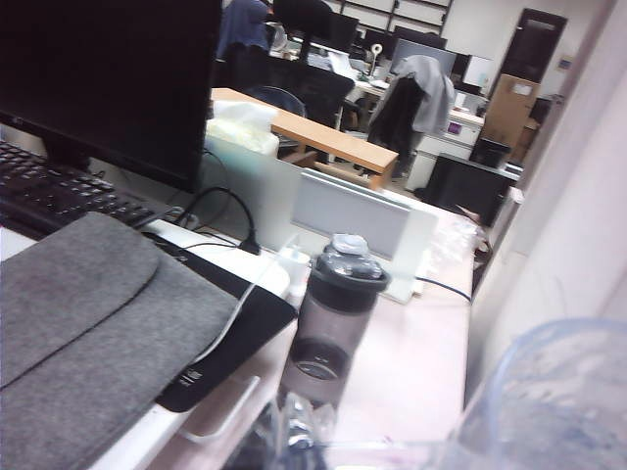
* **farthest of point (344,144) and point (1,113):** point (344,144)
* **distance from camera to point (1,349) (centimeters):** 36.9
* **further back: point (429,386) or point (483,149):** point (483,149)
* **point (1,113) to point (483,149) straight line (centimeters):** 415.7
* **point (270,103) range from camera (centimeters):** 162.5
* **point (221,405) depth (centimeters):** 46.5
